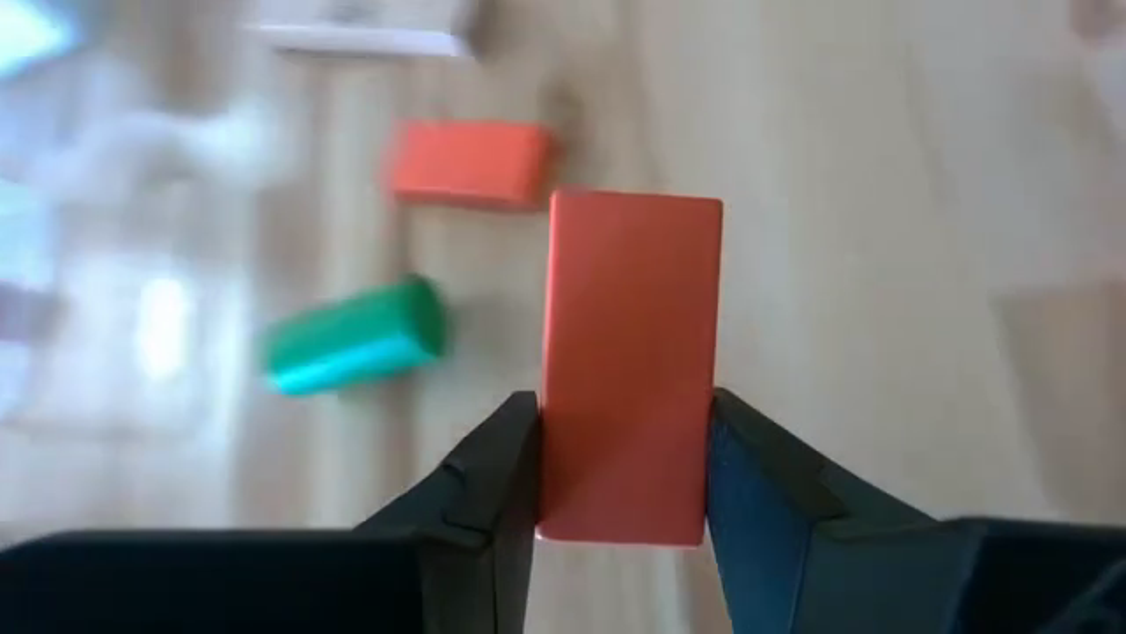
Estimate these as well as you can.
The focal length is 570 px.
[request] A vertical line sweeps across the photo from right to left. Which does it reach last, the green block near (373,335) or the red block near (636,240)?
[reply] the green block
[request] Would a hand coming straight in from the left edge of the frame pass the red block near (636,240)'s horizontal position before reaching the green block near (373,335)'s?
[reply] no
[request] Were the two exactly the same model, which would appear tinier in this gripper's view, the red block near (636,240) or the green block near (373,335)?
[reply] the green block
[request] First claim: the green block near (373,335) is closer to the camera than the red block near (636,240). Second claim: the red block near (636,240) is closer to the camera than the green block near (373,335). Which should be accepted, the first claim or the second claim?
[reply] the second claim
